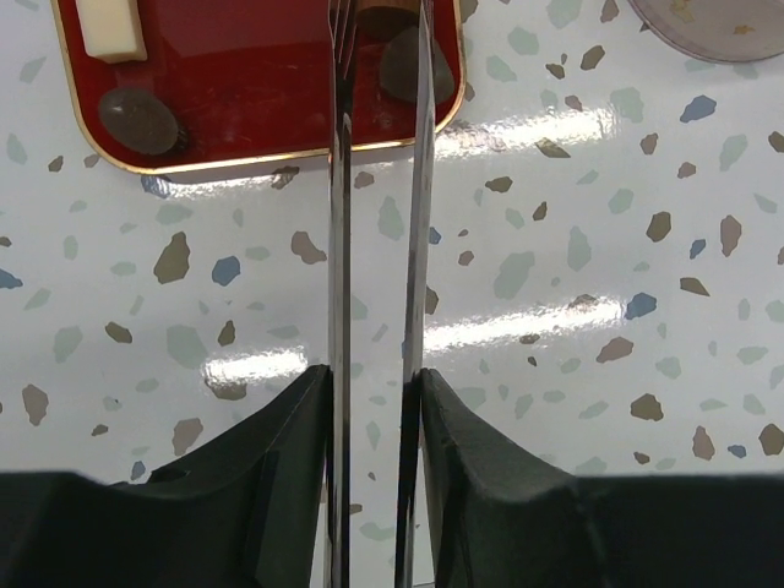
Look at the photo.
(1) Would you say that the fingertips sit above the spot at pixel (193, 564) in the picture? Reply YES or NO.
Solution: YES.
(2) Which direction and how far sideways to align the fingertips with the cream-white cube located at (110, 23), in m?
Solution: Left 0.111 m.
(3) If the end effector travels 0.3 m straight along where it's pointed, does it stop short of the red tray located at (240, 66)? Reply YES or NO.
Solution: NO.
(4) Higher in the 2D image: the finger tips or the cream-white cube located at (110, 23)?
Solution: The cream-white cube located at (110, 23).
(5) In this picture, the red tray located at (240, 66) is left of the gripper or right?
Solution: Left.
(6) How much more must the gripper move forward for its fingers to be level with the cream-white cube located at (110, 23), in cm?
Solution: 13.6 cm.
